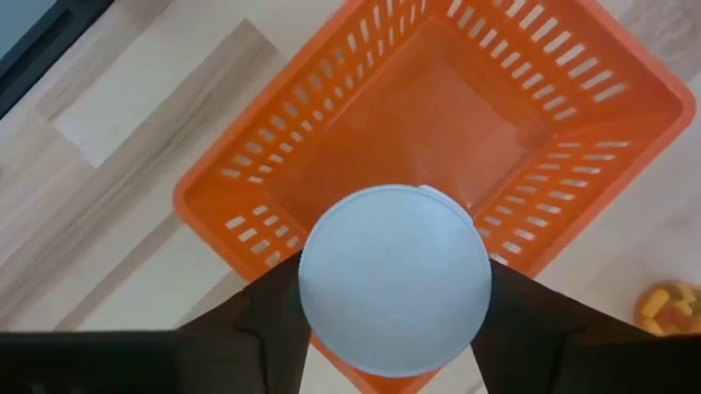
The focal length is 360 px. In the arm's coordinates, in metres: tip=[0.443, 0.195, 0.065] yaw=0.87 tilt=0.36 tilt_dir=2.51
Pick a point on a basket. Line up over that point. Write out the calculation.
Basket: pixel (497, 100)
Going straight down, the gripper lands at: (384, 259)
Error right in the image ≈ 0.060 m
Error up in the image ≈ 0.067 m
Image right, in the arm's axes = (cos(yaw), sin(yaw)) = (cos(0.87), sin(0.87)) = (0.645, 0.764)
Image up, in the arm's axes = (-sin(yaw), cos(yaw)) = (-0.764, 0.645)
Move = error right × image right + error up × image up = 0.060 × (0.645, 0.764) + 0.067 × (-0.764, 0.645) = (-0.012, 0.089) m
New position = tip + move = (0.443, 0.195) + (-0.012, 0.089) = (0.431, 0.284) m
Distance to move = √((-0.012)² + 0.089²) = 0.090 m
Lined up already (within 0.02 m)? 0.090 ≥ 0.02, so no
